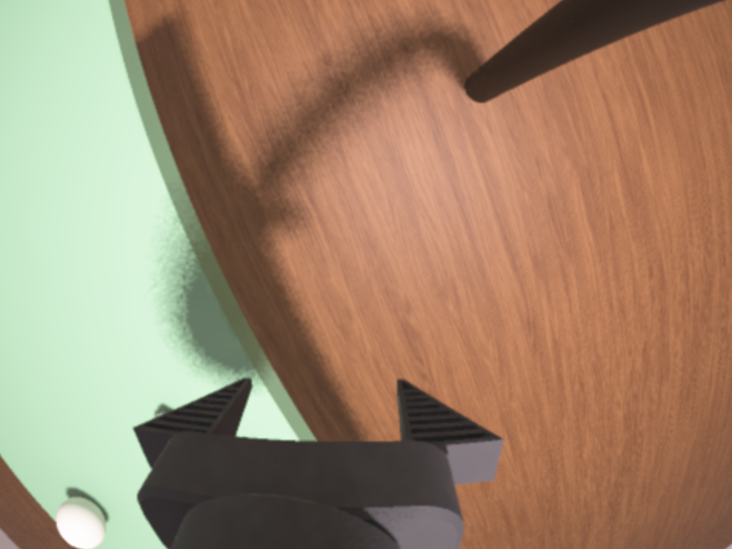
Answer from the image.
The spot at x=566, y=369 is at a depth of 46.2in.
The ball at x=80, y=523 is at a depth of 10.8in.
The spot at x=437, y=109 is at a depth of 37.2in.
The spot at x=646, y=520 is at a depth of 59.9in.
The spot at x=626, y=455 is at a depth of 52.0in.
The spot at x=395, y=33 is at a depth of 34.8in.
